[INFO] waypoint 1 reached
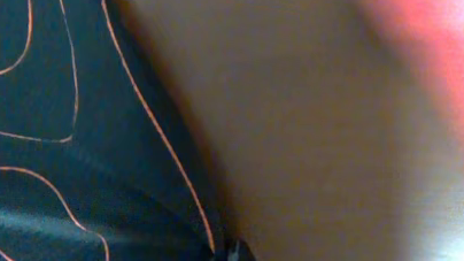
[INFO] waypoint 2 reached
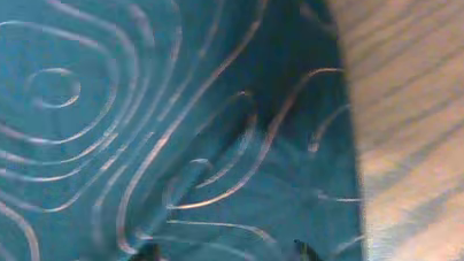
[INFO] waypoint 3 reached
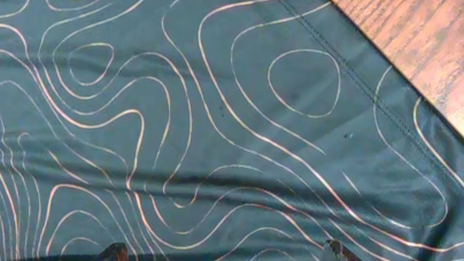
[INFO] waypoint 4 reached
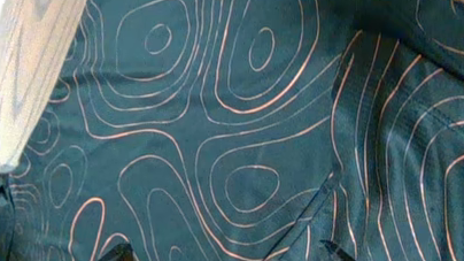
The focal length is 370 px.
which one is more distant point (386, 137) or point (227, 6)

point (227, 6)

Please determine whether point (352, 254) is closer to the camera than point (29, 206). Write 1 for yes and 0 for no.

1

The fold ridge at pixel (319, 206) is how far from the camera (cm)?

20.7 centimeters

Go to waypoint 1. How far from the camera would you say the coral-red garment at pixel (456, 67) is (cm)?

8.1 centimeters

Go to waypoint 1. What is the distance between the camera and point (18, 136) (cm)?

12.7 centimeters

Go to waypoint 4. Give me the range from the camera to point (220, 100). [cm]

24.6 centimeters

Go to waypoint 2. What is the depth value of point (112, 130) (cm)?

18.2 centimeters

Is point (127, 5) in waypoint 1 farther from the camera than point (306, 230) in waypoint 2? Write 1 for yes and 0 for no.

0

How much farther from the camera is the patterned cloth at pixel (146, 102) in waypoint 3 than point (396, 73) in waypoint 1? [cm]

18.1 centimeters

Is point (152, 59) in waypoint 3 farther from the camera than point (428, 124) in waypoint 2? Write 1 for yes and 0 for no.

1

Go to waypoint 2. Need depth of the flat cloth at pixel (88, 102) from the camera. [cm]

18.5 centimeters

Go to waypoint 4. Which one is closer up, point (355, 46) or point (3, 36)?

point (355, 46)

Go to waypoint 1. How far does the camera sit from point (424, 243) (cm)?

8.6 centimeters

